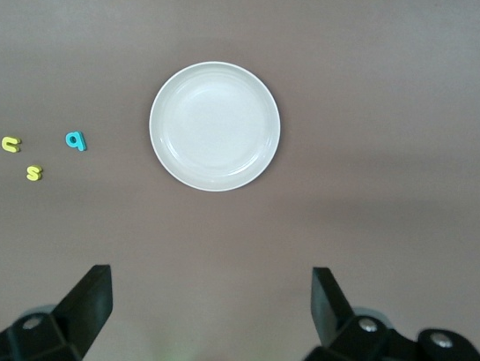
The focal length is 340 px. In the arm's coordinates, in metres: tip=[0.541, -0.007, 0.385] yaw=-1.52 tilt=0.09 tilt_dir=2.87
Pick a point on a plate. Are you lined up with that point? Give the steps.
Plate: pixel (214, 120)
Going straight down, the gripper lands at: (234, 139)
Offset right in the picture ≈ -0.031 m
Offset up in the picture ≈ 0.031 m
Picture right, in the arm's axes = (cos(yaw), sin(yaw)) = (cos(-1.52), sin(-1.52)) = (0.051, -0.999)
Picture up, in the arm's axes = (-sin(yaw), cos(yaw)) = (0.999, 0.051)
Move = offset right × picture right + offset up × picture up = -0.031 × (0.051, -0.999) + 0.031 × (0.999, 0.051) = (0.029, 0.033) m
New position = tip + move = (0.541, -0.007) + (0.029, 0.033) = (0.570, 0.026) m
Length of the move = √(0.029² + 0.033²) = 0.044 m
Lined up (within 0.02 m)? 0.044 ≥ 0.02, so no
